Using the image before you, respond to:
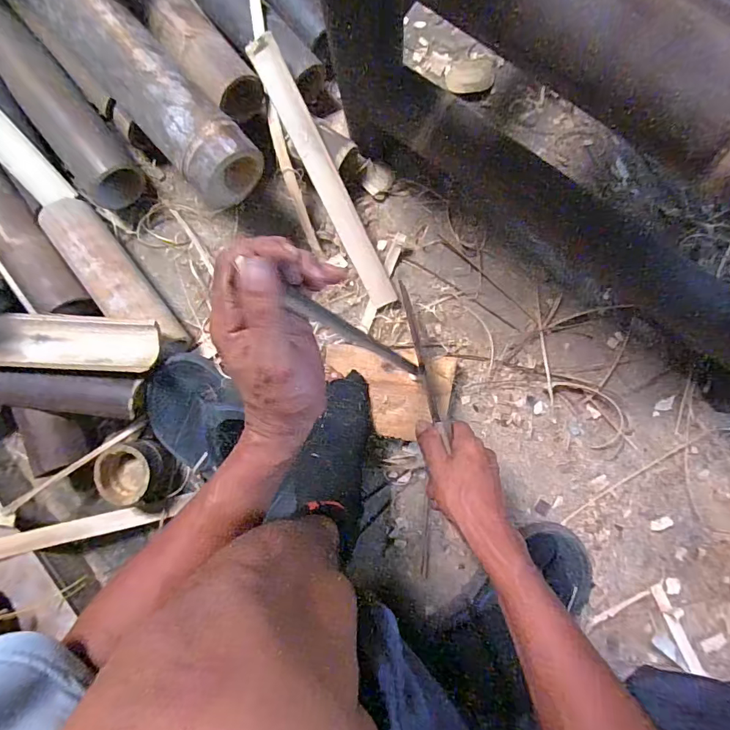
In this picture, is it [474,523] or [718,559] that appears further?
[718,559]

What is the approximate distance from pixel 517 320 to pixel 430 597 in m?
0.383

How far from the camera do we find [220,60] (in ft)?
1.697

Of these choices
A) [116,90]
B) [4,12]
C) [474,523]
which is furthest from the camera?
[4,12]

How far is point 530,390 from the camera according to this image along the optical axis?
59.3 cm

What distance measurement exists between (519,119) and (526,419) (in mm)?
402

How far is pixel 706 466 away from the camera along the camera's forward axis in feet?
1.876

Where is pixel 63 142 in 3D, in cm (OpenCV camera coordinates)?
(-40.9, -30.2, 60.1)

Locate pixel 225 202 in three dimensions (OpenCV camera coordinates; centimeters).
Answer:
(-16.2, -18.9, 51.6)

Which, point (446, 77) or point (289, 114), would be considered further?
point (446, 77)

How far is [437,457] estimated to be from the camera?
0.458 metres

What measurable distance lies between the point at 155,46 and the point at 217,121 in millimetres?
116

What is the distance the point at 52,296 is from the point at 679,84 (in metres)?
0.680

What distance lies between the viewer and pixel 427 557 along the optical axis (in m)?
0.590

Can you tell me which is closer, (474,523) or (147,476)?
(474,523)

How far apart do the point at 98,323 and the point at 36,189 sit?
0.215m

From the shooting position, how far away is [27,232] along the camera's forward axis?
58.9cm

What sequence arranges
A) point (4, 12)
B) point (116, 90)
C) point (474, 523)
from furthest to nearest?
point (4, 12) > point (116, 90) > point (474, 523)

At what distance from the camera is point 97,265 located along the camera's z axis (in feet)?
1.861

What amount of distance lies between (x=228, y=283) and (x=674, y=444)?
58.7 cm

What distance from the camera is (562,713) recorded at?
1.039 ft

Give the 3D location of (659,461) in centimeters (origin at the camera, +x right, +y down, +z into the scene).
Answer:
(38.1, 12.4, 57.3)

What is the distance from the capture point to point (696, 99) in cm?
29.0
